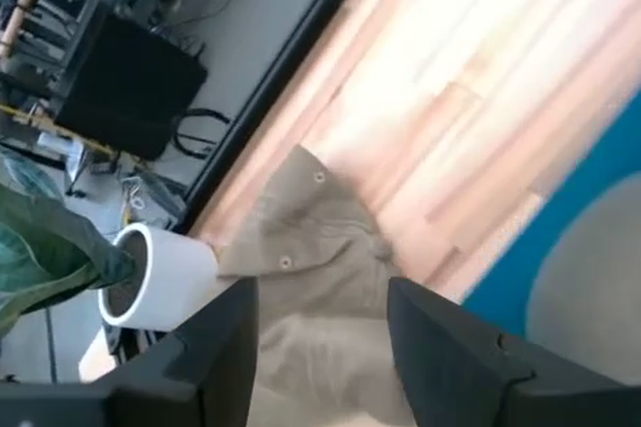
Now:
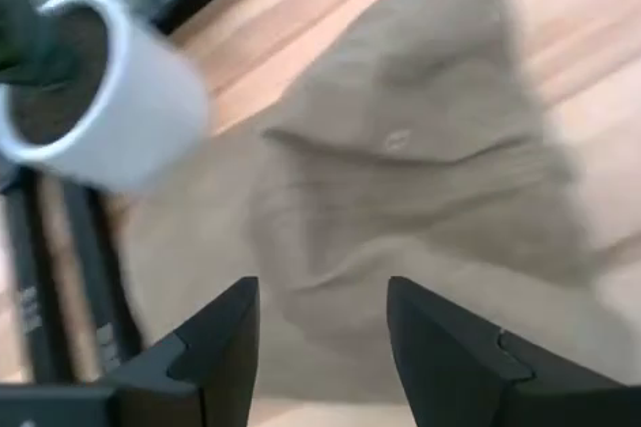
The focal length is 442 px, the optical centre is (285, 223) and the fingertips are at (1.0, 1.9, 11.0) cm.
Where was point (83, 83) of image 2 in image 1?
[139, 273]
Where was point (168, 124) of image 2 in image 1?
[188, 280]
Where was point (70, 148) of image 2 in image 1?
[136, 310]
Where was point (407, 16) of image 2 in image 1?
[270, 198]
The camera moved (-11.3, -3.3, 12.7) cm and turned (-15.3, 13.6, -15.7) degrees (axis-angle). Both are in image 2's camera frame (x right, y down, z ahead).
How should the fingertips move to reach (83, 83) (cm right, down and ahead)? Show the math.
Same point in image 1: (139, 273)
Lens distortion: small
Corrected for the turn = (139, 273) rotated by (15.3, -13.6, 15.7) degrees = (14, 91)
Disparity in x = 14 − 83 = -69 px
Pixels from centre = 14 − 285 = -271 px
Depth = (focal length × move right − pixels from centre × move ahead) / disparity = (442 × (-11.3) − (-271) × 12.7) / (-69) = (-4994.6 − (-3441.7)) / (-69) = -1552.9 / (-69) = 22.5 cm
Right of the camera = (x − centre x) × depth / focal length = (83 − 285) × 22.5 / 442 = -10.3 cm
Down from the camera = (y − centre y) × depth / focal length = (83 − 223) × 22.5 / 442 = -7.1 cm
From the fingertips = (right, down, depth) − fingertips = (-10.3, -7.1, 22.5) − (1.0, 1.9, 11.0) = (-11.3, -9.0, 11.5) cm
Between the fingers? no
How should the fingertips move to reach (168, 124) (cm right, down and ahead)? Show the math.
Same point in image 1: (188, 280)
Lens distortion: small
Corrected for the turn = (188, 280) rotated by (15.3, -13.6, 15.7) degrees = (72, 115)
Disparity in x = 72 − 168 = -96 px
Pixels from centre = 72 − 285 = -213 px
Depth = (focal length × move right − pixels from centre × move ahead) / disparity = (442 × (-11.3) − (-213) × 12.7) / (-96) = (-4994.6 − (-2705.1)) / (-96) = -2289.5 / (-96) = 23.8 cm
Right of the camera = (x − centre x) × depth / focal length = (168 − 285) × 23.8 / 442 = -6.3 cm
Down from the camera = (y − centre y) × depth / focal length = (124 − 223) × 23.8 / 442 = -5.3 cm
From the fingertips = (right, down, depth) − fingertips = (-6.3, -5.3, 23.8) − (1.0, 1.9, 11.0) = (-7.3, -7.2, 12.8) cm
Between the fingers? no
